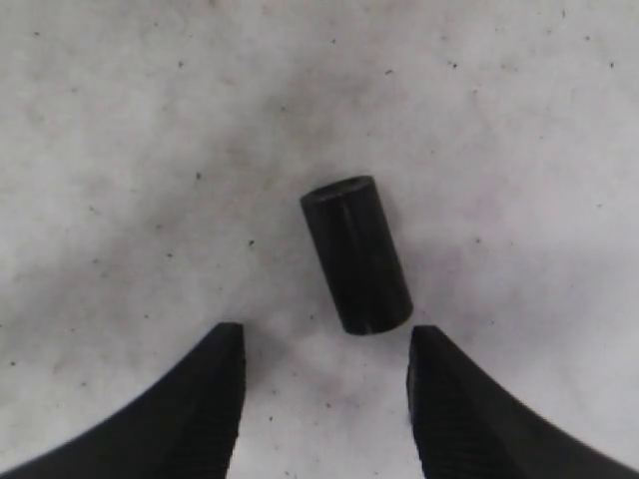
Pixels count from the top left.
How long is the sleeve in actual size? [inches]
1.4 inches
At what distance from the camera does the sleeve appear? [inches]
4.3 inches
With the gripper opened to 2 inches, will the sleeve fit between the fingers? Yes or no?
yes
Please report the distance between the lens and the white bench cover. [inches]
4.3 inches
